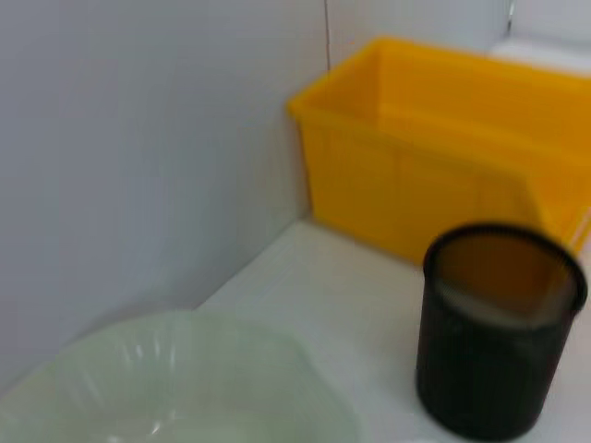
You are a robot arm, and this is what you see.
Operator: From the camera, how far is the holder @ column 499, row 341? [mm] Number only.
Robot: 282
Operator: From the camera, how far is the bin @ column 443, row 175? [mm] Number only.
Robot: 383
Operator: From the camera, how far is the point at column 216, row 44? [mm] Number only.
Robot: 355
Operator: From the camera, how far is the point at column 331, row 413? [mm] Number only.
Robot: 316
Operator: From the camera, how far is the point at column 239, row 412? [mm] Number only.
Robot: 355
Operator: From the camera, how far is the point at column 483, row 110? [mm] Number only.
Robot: 474
